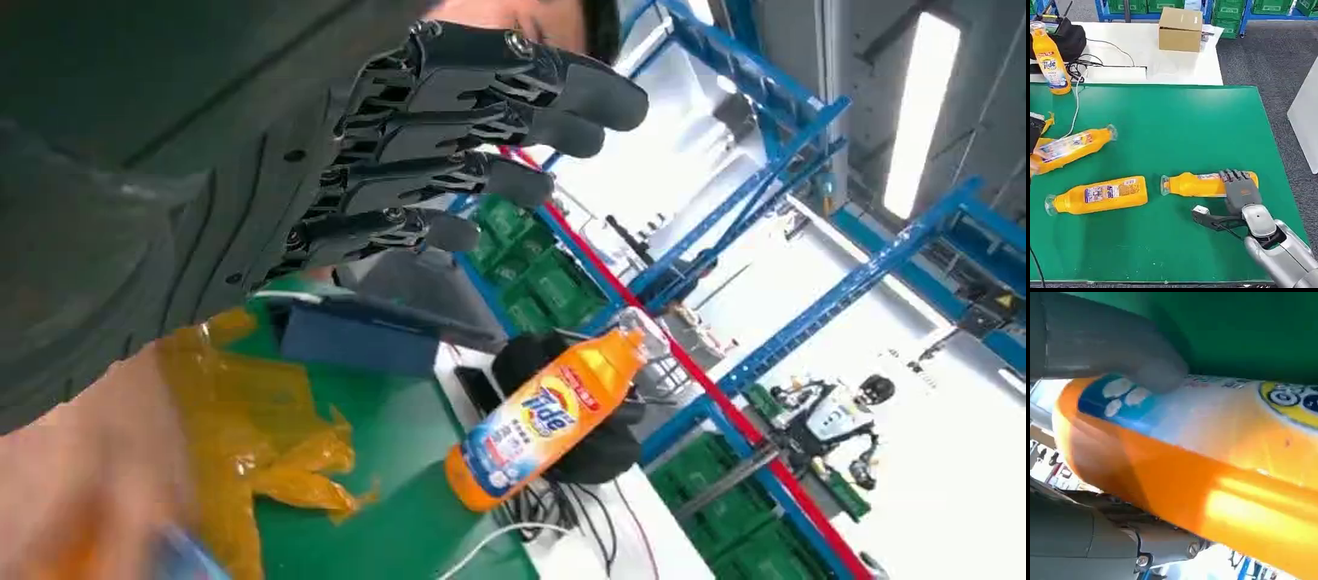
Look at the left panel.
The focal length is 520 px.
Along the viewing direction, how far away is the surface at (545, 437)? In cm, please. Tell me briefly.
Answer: The depth of the surface at (545, 437) is 48.8 cm.
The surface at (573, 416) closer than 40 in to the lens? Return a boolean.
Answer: true
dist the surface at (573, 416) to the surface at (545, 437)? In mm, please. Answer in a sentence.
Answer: The segment joining the surface at (573, 416) and the surface at (545, 437) has a length of 33 mm.
